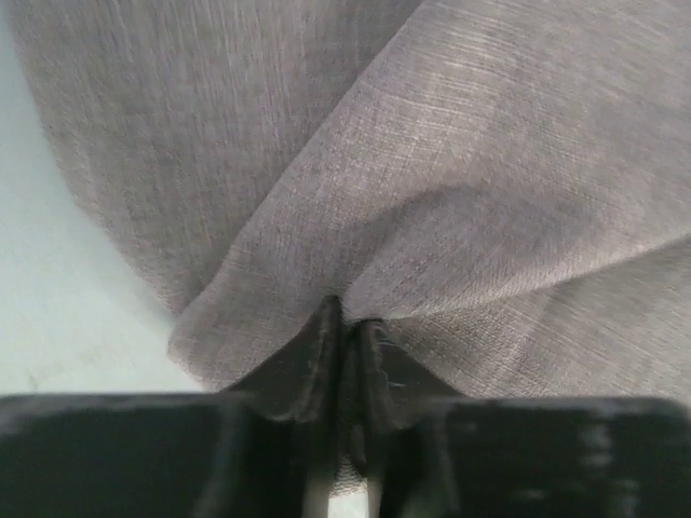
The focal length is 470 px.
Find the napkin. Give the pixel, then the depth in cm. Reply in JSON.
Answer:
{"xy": [456, 162], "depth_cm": 12.7}

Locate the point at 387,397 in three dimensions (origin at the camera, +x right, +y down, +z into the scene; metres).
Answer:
(0.007, 0.023, 0.076)

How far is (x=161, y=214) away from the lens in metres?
0.138

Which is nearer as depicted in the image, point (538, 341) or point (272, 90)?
point (272, 90)

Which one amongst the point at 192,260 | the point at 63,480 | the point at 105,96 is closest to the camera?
the point at 63,480

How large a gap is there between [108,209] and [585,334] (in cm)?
15.6

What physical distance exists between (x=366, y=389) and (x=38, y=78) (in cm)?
11.4

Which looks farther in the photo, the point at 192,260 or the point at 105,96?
the point at 192,260

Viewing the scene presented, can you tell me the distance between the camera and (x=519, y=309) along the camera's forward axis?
0.145 metres

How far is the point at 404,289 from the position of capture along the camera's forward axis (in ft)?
0.435

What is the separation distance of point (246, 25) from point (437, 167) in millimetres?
61

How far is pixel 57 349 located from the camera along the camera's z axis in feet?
0.520

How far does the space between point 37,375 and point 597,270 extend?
0.193m

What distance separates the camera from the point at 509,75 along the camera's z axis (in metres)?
0.119

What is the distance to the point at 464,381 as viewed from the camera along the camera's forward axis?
0.149 meters

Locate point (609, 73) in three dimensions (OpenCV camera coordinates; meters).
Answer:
(0.070, -0.049, 0.122)

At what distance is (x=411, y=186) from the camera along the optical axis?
128 mm

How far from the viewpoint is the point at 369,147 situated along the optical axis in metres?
0.123
